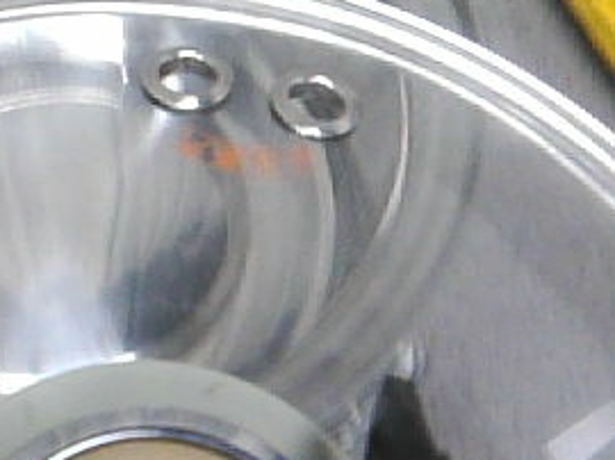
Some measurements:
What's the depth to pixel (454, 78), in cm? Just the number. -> 19.3
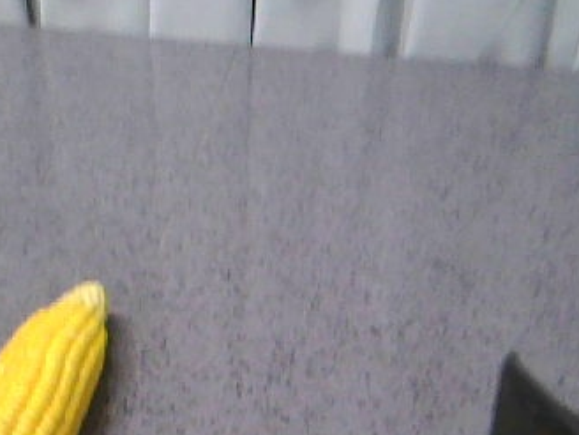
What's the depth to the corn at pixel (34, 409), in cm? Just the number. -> 32.9
